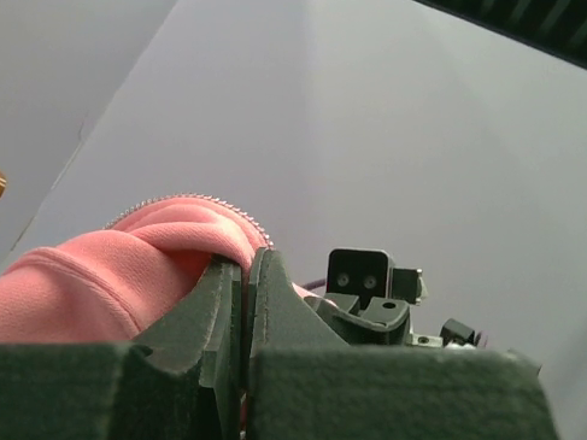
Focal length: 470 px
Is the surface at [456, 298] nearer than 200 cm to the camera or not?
Yes

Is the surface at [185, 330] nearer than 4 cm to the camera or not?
No

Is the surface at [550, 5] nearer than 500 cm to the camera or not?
Yes

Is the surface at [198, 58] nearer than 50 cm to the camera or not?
No

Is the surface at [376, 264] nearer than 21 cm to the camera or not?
No

